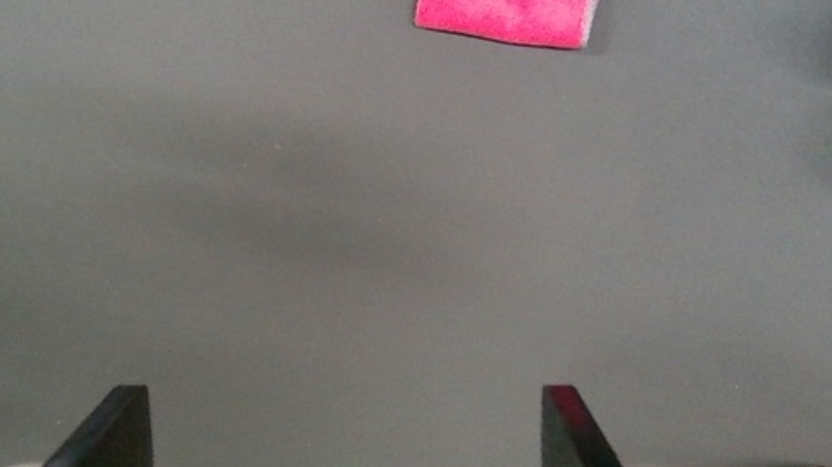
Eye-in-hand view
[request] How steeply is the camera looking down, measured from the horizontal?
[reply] ~68 deg
